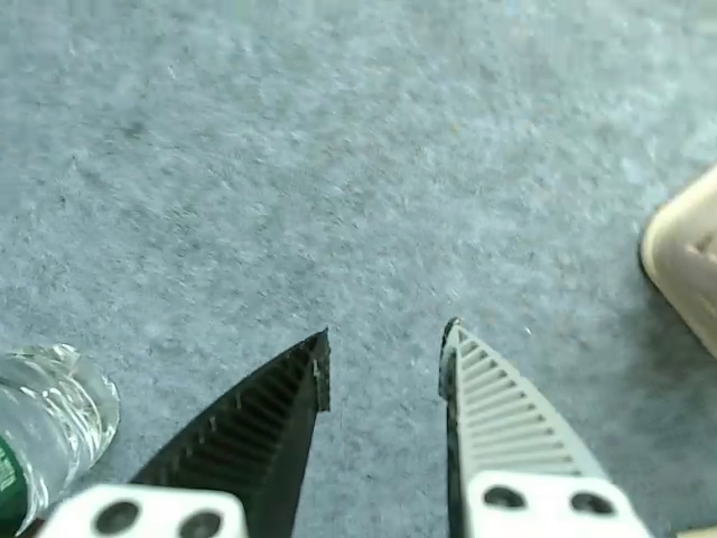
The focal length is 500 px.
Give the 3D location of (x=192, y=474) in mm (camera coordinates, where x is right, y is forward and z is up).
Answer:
(-28, 84, -34)

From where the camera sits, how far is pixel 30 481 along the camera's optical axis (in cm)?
18.1

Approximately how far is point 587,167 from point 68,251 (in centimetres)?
21.5

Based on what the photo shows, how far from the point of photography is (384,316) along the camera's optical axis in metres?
0.209

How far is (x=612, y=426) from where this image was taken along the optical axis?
0.206m

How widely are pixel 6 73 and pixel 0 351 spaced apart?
128 mm

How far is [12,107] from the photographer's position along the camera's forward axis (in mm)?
208

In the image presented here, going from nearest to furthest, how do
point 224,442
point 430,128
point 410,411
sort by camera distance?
1. point 224,442
2. point 430,128
3. point 410,411

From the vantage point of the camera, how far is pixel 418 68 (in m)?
0.183

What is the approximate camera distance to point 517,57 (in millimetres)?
177

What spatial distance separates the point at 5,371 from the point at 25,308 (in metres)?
0.042

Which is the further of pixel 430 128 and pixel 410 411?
pixel 410 411

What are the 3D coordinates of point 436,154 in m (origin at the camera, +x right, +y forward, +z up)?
(0.029, 0.189, 0.043)

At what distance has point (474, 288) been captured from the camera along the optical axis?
200 mm

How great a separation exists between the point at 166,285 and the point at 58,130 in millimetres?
76

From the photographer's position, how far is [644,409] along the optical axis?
0.663ft

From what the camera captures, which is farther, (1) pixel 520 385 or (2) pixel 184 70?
(2) pixel 184 70

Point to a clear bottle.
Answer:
(46,419)
